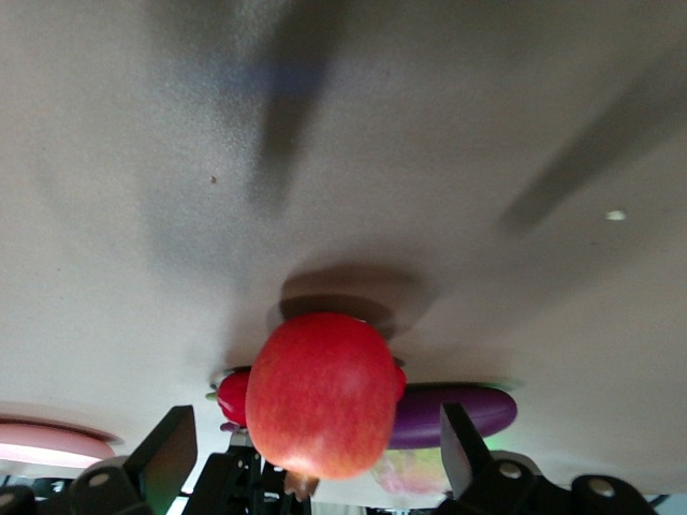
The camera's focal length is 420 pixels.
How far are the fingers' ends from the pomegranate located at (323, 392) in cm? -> 1.2
